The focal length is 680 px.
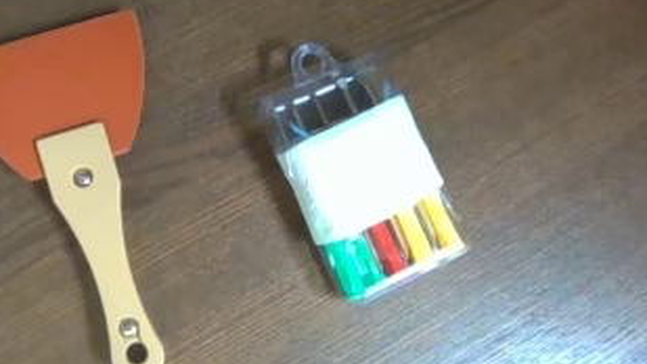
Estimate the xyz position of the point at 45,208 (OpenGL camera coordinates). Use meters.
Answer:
(-0.140, -0.013, -0.325)

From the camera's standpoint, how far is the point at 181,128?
0.35m

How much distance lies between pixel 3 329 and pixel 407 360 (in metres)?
0.20

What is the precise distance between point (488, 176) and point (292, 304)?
0.416ft

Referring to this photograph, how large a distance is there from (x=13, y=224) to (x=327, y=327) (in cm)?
16.7

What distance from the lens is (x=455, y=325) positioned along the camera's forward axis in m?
0.37

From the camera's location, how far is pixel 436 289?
1.211 feet

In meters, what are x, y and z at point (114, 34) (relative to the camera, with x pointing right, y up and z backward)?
(-0.106, 0.075, -0.333)

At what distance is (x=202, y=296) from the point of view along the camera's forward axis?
339mm

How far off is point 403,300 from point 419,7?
0.16 m

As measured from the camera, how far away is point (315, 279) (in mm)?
354

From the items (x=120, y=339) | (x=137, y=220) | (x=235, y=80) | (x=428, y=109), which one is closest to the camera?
(x=120, y=339)

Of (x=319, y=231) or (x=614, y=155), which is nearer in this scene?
(x=319, y=231)

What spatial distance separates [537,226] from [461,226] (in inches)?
1.63

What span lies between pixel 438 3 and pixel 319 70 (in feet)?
0.27

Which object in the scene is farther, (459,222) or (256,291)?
(459,222)

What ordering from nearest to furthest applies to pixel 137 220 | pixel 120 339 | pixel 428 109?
pixel 120 339 < pixel 137 220 < pixel 428 109

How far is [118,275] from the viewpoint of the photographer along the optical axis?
31.5cm

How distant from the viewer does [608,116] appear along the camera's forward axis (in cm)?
40.7

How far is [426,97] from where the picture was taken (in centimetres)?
38.4

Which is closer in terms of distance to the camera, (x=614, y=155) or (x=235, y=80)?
(x=235, y=80)

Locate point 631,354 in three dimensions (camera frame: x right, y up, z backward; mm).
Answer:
(157, -90, -389)

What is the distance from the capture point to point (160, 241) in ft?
1.11
